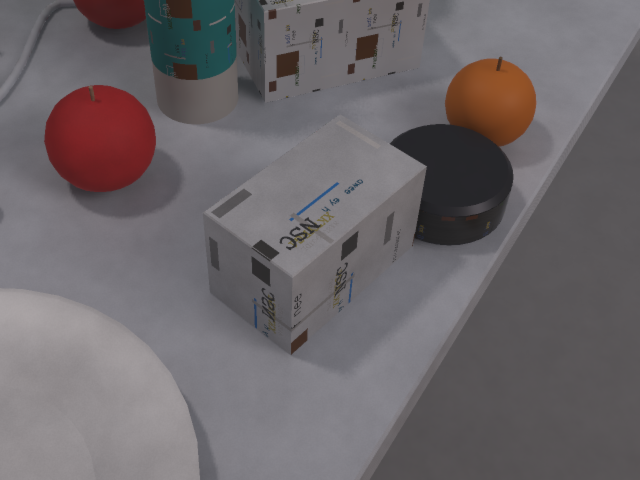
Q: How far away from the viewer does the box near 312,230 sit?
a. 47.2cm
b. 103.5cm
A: a. 47.2cm
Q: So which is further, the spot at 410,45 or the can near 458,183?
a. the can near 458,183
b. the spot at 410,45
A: b. the spot at 410,45
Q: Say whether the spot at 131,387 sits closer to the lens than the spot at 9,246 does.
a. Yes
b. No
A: a. Yes
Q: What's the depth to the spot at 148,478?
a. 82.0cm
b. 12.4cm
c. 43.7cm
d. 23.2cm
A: c. 43.7cm
